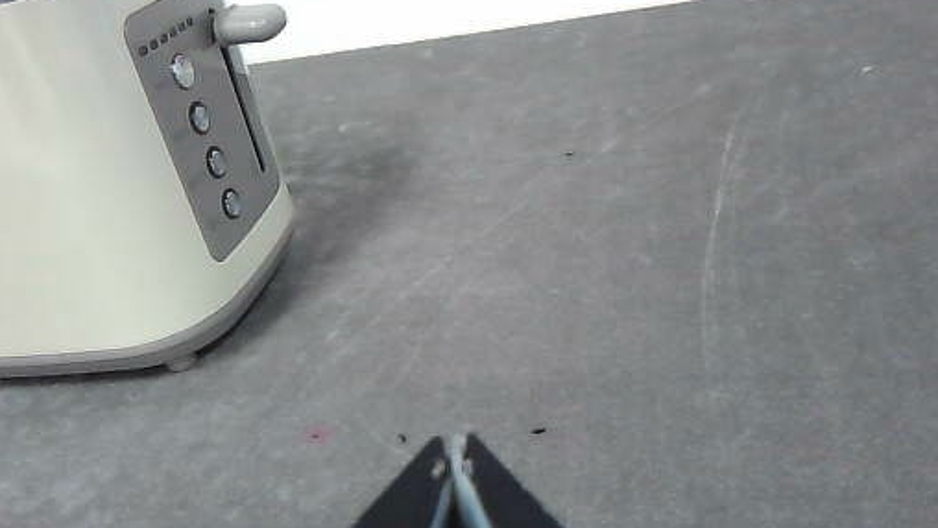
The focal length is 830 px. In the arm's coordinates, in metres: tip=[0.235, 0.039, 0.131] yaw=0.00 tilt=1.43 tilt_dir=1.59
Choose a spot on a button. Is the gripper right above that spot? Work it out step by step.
Button: at (183, 72)
Going straight down, the gripper lands: below the picture
Offset right in the picture ≈ -0.112 m
Offset up in the picture ≈ 0.254 m
Picture right, in the arm's axes = (cos(yaw), sin(yaw)) = (cos(0.00), sin(0.00)) = (1.000, 0.000)
Picture up, in the arm's axes = (-sin(yaw), cos(yaw)) = (0.000, 1.000)
Move = offset right × picture right + offset up × picture up = -0.112 × (1.000, 0.000) + 0.254 × (0.000, 1.000) = (-0.112, 0.254) m
Goal = tip + move = (0.235, 0.039) + (-0.112, 0.254) = (0.123, 0.293) m
Length of the move = √((-0.112)² + 0.254²) = 0.278 m
Lined up (within 0.02 m)? 0.278 ≥ 0.02, so no
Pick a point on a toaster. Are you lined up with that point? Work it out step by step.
Toaster: at (36, 189)
Going straight down, the gripper lands: below the picture
Offset right in the picture ≈ -0.164 m
Offset up in the picture ≈ 0.205 m
Picture right, in the arm's axes = (cos(yaw), sin(yaw)) = (cos(0.00), sin(0.00)) = (1.000, 0.000)
Picture up, in the arm's axes = (-sin(yaw), cos(yaw)) = (0.000, 1.000)
Move = offset right × picture right + offset up × picture up = -0.164 × (1.000, 0.000) + 0.205 × (0.000, 1.000) = (-0.164, 0.205) m
Goal = tip + move = (0.235, 0.039) + (-0.164, 0.205) = (0.071, 0.244) m
Length of the move = √((-0.164)² + 0.205²) = 0.263 m
Lined up (within 0.02 m)? 0.263 ≥ 0.02, so no
